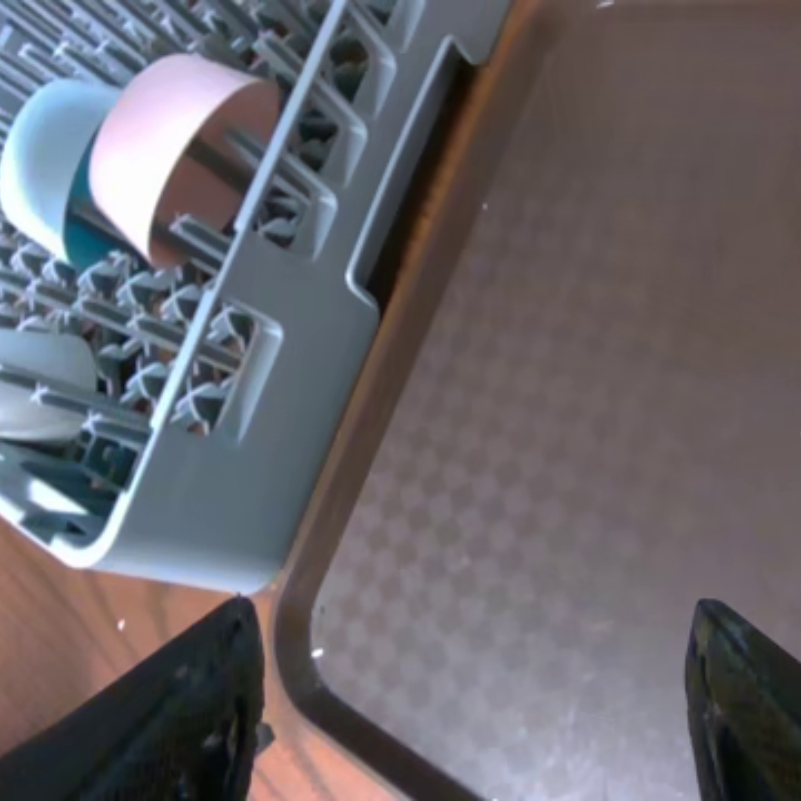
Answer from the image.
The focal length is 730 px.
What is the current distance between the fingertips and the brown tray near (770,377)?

22.9 centimetres

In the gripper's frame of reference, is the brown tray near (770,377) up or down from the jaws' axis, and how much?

down: 4.0 centimetres

